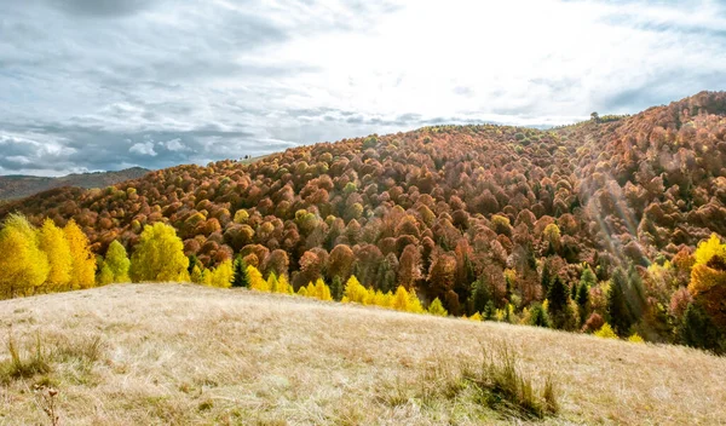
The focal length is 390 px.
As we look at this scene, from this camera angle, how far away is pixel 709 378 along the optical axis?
39.2 ft

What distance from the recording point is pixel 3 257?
41031 mm

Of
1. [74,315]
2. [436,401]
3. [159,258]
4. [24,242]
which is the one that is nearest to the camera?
[436,401]

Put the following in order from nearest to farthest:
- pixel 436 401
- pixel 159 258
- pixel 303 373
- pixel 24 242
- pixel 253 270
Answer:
pixel 436 401, pixel 303 373, pixel 24 242, pixel 159 258, pixel 253 270

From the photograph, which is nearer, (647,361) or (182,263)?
(647,361)

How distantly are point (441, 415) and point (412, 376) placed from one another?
2355mm

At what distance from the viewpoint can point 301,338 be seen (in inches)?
532

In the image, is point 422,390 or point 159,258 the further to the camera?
point 159,258

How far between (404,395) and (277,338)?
7158 mm

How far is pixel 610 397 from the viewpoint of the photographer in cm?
847

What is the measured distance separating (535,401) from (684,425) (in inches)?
109

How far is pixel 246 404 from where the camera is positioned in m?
6.98

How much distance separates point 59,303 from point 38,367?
18.7 metres

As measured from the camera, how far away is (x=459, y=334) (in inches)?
653

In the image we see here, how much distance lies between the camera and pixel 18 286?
1730 inches

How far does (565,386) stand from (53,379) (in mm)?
10842

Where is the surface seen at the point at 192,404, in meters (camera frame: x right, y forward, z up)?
(-2.99, 6.88, -3.37)

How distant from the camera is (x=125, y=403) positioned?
6738mm

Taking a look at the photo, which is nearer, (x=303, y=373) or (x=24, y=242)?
(x=303, y=373)

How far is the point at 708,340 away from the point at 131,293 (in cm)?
6589

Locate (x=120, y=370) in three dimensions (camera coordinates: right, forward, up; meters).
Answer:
(-5.31, 8.57, -3.46)

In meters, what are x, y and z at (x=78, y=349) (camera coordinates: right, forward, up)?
(-6.90, 9.48, -3.30)

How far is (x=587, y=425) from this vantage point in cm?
680
